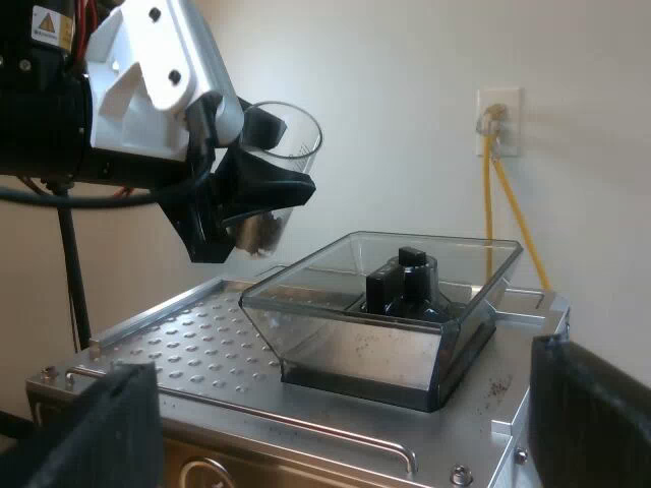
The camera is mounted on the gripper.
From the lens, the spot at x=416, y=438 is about 30 cm away.
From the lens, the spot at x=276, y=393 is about 35 cm away.
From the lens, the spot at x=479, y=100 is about 115 cm away.
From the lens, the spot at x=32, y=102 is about 31 cm away.
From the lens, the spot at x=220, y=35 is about 139 cm away.
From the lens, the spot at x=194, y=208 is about 33 cm away.
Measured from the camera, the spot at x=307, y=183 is 39 cm away.
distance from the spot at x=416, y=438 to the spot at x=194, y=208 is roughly 17 cm
